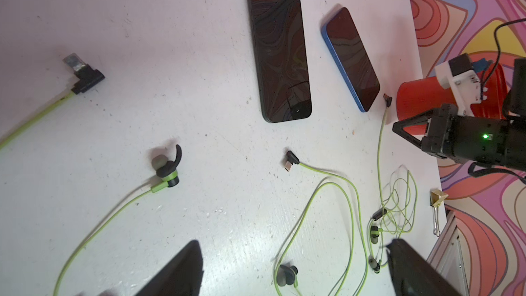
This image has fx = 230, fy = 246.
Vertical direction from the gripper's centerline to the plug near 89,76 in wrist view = up
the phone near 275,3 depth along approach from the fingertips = 23.4 centimetres
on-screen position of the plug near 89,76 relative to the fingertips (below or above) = above
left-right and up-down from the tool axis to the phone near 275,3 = left: 2.3 centimetres, up: 8.7 centimetres
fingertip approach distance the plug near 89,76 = 9.1 centimetres
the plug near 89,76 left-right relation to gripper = left
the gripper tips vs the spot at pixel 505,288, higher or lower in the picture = higher
